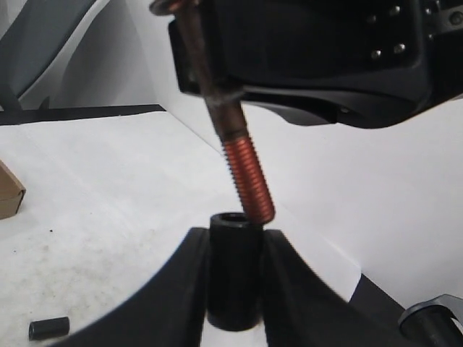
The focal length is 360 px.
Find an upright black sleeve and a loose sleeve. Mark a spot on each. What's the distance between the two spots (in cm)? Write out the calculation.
Upright black sleeve: pixel (234, 277), depth ≈ 10.5 cm
Loose sleeve: pixel (50, 327), depth ≈ 34.9 cm
Offset across the image ≈ 21.9 cm
Depth offset = 34.9 - 10.5 = 24.4 cm
Straight-line distance = √(offset across the image² + depth offset²) = √(21.9² + 24.4²) = 32.8 cm
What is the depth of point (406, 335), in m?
0.440
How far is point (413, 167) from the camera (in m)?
0.648
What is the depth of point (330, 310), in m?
0.071
